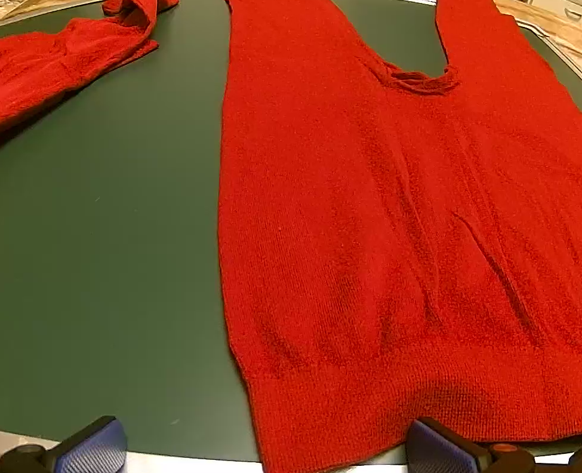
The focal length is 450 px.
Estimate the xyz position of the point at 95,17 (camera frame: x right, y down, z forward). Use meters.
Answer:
(-0.232, -0.280, 0.460)

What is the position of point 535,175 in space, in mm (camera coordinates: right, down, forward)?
(158, -45, 255)

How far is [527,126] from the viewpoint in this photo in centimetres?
29.9

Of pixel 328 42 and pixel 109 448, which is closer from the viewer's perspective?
pixel 109 448

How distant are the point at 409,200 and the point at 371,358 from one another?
9.3cm

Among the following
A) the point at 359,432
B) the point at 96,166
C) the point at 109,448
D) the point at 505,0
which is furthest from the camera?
the point at 505,0

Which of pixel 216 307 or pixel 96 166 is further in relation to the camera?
pixel 96 166

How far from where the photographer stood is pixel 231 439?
0.14m

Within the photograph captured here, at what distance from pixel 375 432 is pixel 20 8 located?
0.88 m

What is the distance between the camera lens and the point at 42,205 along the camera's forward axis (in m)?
0.22

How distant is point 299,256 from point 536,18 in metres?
0.73

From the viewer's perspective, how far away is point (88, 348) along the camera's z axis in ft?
0.54

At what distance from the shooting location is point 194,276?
192 millimetres

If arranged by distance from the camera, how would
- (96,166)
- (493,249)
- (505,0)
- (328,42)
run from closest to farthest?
(493,249)
(96,166)
(328,42)
(505,0)

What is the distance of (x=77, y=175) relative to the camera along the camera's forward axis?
0.24 metres

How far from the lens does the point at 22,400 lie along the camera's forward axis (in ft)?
0.48

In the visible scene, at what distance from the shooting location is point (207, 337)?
171 millimetres

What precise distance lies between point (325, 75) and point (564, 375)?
0.26 metres

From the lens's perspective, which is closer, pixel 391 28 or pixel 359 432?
pixel 359 432

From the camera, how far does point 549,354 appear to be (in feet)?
0.55

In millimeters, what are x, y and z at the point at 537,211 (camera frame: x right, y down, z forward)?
(144, -19, 231)

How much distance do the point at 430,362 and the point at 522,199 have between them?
0.434 ft

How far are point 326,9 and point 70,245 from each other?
0.38 meters
